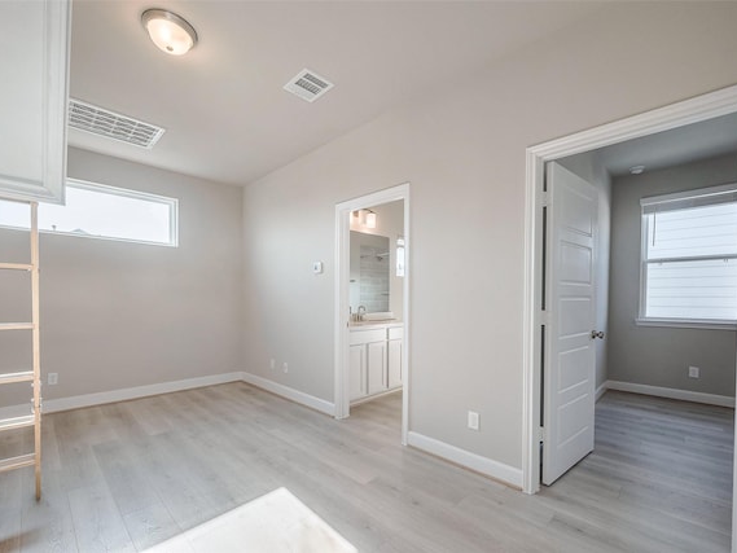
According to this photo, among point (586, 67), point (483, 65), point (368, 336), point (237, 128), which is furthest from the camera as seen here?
point (368, 336)

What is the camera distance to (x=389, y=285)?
5.01 m

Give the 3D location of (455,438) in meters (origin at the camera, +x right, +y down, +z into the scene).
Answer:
(0.67, 1.26, 2.60)

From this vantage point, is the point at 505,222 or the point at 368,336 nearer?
the point at 505,222

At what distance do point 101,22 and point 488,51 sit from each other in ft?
8.11

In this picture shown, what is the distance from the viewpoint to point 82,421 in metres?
3.32

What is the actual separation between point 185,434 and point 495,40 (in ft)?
13.3

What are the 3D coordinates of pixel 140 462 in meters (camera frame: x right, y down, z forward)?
(-1.79, 1.46, 2.55)

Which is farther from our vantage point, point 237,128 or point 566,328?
point 237,128

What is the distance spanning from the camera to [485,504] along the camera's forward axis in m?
2.08

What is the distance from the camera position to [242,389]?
458cm

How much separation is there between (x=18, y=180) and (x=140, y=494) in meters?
2.05

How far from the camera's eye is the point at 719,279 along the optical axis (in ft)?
13.5

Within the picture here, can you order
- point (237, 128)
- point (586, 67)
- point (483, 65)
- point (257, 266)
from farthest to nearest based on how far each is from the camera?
point (257, 266), point (237, 128), point (483, 65), point (586, 67)

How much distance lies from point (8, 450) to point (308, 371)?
8.68ft

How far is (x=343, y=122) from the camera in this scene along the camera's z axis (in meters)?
3.27

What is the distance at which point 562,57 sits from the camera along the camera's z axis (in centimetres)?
212

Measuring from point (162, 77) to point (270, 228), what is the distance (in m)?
2.28

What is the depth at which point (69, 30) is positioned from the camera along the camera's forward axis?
1.69 meters

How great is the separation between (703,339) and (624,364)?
2.89 feet

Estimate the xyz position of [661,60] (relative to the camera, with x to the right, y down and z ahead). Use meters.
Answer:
(1.53, -1.14, 1.79)

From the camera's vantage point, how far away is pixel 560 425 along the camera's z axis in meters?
2.41

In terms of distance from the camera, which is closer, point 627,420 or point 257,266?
point 627,420
